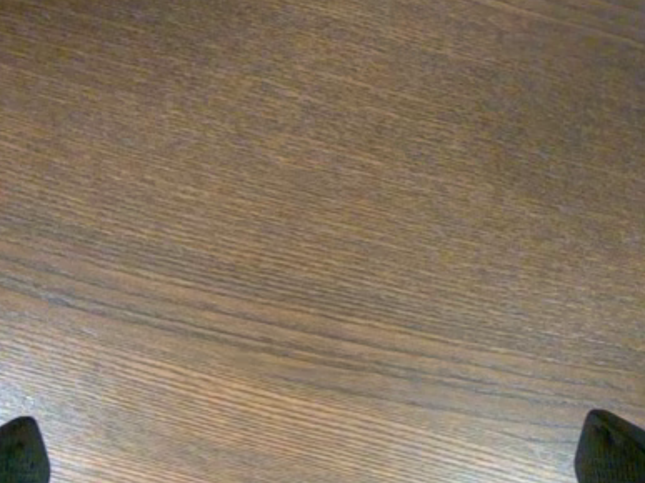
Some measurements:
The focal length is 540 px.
The z-distance from the camera to the table at <315, 202> is 22.5 cm.
Measured in 3D, the distance from the table at <315, 202> to the point at <465, 288> is 7.2 cm.
The camera sees the point at <507, 144> at a depth of 22.6 cm.
As far as I can tell, the point at <350, 353> is 22.4 cm from the camera.
